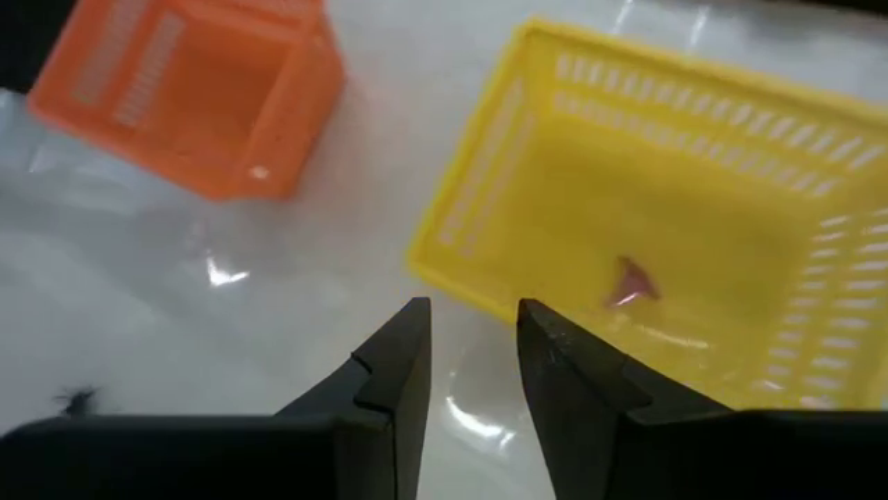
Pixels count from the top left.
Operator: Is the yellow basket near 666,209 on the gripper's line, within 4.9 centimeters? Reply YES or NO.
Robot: NO
